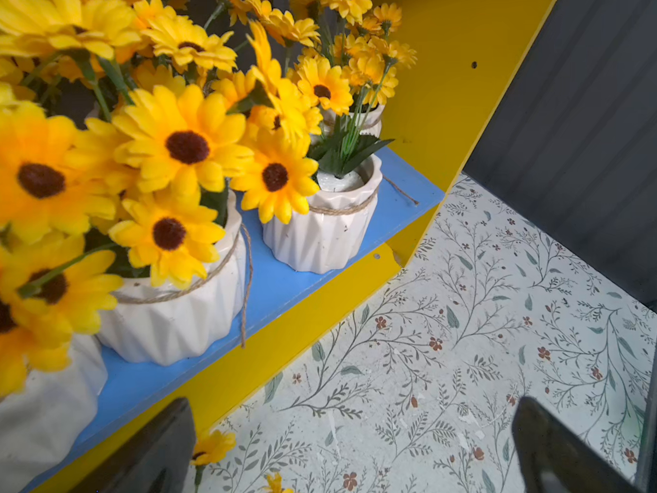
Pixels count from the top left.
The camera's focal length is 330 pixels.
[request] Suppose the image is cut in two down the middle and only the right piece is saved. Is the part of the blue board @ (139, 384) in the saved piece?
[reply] no
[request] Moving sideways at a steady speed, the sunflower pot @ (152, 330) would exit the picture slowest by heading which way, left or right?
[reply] right
